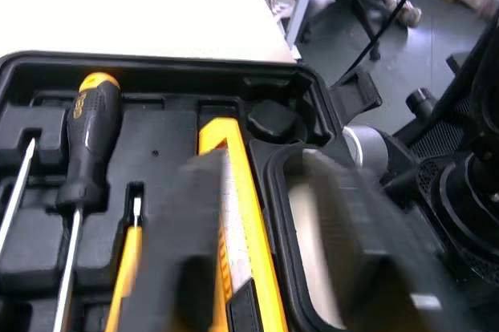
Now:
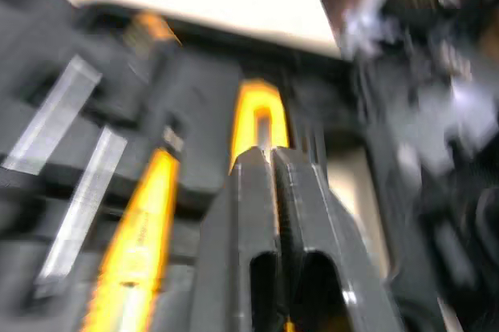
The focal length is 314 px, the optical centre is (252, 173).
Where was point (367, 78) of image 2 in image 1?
[318, 91]
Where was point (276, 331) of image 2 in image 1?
on the gripper
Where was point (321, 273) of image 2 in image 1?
on the gripper
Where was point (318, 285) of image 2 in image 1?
on the gripper
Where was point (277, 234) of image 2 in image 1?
on the gripper
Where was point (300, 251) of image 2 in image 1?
on the gripper
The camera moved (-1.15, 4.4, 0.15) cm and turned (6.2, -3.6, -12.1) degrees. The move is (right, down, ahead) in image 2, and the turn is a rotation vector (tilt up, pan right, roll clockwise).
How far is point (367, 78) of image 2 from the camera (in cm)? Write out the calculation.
Match in image 1: (318, 91)
Lens distortion: small
Without the rotation = (318, 91) rotated by (-6.2, 3.6, 12.1) degrees = (349, 143)
Parallax in y = 143 - 78 = 65 px
Pixels from centre = 143 - 173 = -30 px
Depth = (focal length · move down - pixels from centre · move ahead) / parallax = (314 · 4.4 - (-30) · 0.15) / 65 = (1381.6 - (-4.5)) / 65 = 1386.1 / 65 = 21.3 cm
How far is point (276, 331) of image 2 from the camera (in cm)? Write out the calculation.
Match in image 1: it moves with the camera, so can't triangulate
Depth ≈ 6.3 cm
